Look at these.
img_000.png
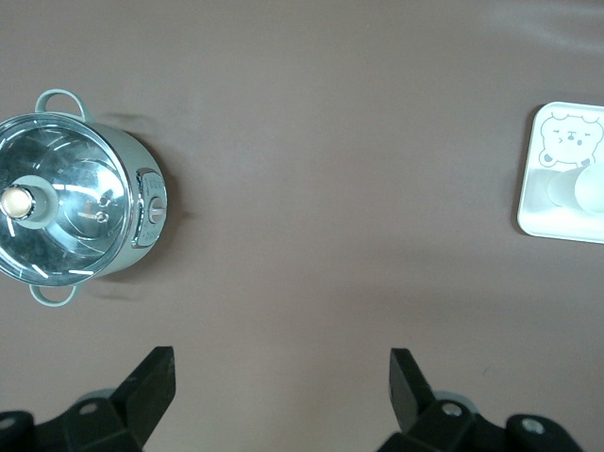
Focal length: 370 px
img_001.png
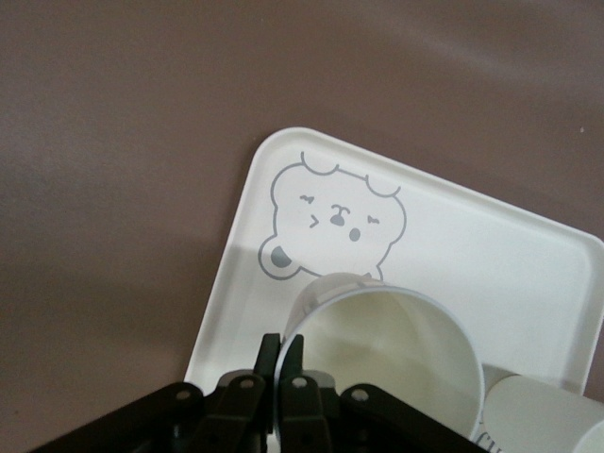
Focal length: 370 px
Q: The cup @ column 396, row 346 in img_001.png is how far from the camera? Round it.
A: About 20 cm.
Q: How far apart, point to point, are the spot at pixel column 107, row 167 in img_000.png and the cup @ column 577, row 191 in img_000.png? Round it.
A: About 73 cm.
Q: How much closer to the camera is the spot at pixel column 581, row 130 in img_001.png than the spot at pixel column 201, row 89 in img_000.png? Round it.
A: 31 cm.
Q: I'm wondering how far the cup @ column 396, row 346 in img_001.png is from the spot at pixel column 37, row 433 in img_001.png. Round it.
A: About 23 cm.
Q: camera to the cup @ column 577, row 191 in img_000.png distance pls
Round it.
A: About 57 cm.
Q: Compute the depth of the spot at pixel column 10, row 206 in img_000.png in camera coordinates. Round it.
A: About 45 cm.
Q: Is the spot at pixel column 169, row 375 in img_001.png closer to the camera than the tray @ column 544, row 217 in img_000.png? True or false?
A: True.
